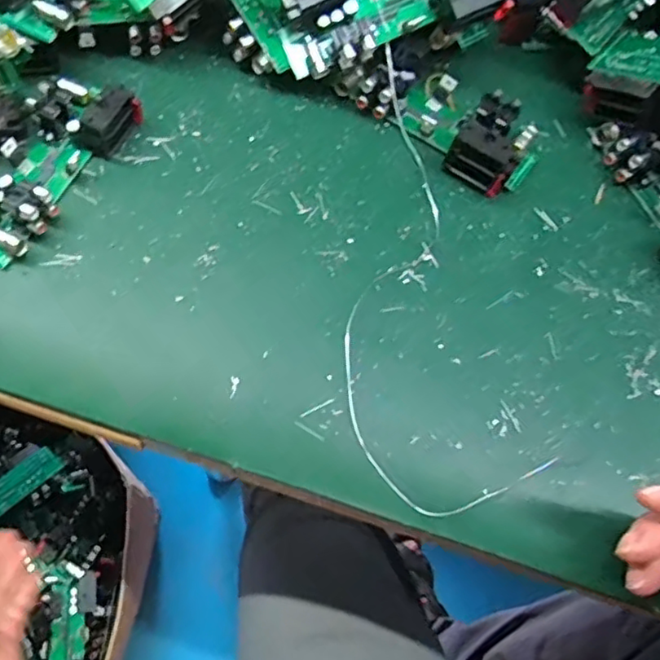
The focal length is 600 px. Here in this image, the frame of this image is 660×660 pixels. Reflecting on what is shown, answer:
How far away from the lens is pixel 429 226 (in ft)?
1.290

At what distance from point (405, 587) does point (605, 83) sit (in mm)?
428

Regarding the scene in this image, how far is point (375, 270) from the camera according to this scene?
1.233ft

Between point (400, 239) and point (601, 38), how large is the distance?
20.6cm

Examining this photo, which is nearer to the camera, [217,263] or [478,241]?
[217,263]

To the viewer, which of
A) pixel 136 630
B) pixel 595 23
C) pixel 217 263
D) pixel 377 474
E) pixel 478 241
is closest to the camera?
pixel 377 474

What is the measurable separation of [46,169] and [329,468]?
0.253 m

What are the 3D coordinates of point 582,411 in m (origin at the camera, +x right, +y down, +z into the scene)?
(0.137, 0.045, 0.363)

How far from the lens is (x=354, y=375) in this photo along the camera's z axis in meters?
0.343

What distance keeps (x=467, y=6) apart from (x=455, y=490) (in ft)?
0.963

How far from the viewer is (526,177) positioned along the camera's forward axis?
0.419 meters

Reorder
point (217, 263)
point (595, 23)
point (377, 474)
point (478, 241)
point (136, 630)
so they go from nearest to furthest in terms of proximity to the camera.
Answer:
point (377, 474) < point (217, 263) < point (478, 241) < point (595, 23) < point (136, 630)

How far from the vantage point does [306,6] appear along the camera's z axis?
0.377 metres

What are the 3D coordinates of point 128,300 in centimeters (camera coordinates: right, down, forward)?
(-12.0, -1.8, 33.7)

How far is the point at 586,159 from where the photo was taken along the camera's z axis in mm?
440

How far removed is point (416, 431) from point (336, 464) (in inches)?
1.96

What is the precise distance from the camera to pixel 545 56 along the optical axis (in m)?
0.474

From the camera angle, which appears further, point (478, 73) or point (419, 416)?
point (478, 73)

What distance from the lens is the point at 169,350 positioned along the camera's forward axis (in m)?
0.329

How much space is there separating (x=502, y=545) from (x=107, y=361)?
226mm

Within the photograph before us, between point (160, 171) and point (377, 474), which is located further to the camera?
point (160, 171)

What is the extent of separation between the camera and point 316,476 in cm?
31.1

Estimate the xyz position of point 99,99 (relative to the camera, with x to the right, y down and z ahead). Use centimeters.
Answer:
(-14.5, -14.4, 35.3)
